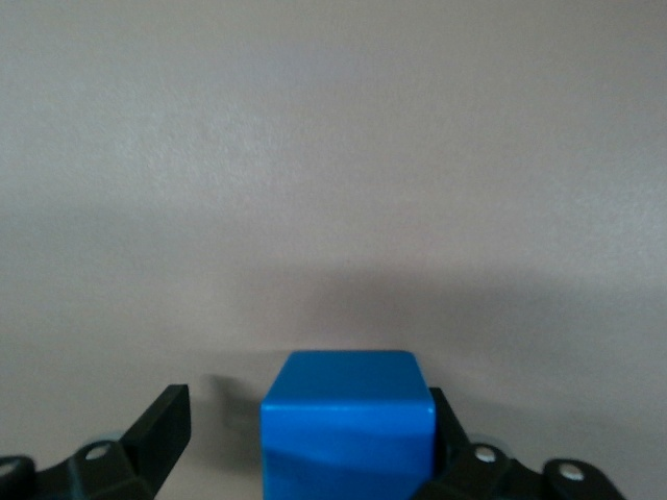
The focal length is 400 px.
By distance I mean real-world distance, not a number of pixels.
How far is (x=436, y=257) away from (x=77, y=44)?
0.166 metres

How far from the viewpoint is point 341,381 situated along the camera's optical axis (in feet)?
0.429

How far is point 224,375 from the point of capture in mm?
165

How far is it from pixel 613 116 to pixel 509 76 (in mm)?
41

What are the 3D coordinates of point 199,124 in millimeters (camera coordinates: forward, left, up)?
(159, 54, 50)

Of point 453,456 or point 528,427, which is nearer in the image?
point 453,456

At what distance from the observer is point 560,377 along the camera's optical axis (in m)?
0.156

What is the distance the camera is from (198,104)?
158 millimetres

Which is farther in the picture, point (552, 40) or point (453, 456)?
point (552, 40)

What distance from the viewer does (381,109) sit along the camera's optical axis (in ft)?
0.505

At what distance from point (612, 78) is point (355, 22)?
9.8 cm

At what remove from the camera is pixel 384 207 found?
0.512 ft

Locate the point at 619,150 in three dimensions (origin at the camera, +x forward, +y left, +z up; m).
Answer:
(0.149, -0.106, 0.038)

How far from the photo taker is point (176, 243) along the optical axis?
6.39 inches

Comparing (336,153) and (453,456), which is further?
(336,153)

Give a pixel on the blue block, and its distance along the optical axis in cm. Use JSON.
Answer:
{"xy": [349, 423], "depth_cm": 11.5}

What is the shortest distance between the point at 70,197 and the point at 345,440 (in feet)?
0.472

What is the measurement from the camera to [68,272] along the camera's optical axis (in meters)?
0.166
